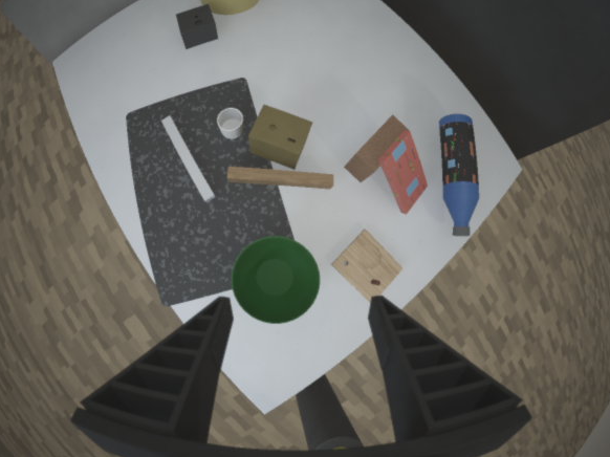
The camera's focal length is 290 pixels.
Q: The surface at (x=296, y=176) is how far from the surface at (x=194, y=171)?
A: 148mm.
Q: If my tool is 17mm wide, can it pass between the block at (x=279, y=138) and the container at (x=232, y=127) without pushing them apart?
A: Yep.
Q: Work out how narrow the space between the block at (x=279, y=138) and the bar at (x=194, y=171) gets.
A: 78mm.
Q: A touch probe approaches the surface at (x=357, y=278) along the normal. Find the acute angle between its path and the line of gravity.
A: 1 degree.
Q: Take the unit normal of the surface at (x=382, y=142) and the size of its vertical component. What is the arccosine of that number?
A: 0 degrees.
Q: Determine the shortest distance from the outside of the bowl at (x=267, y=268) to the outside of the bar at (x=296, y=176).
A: 81mm.
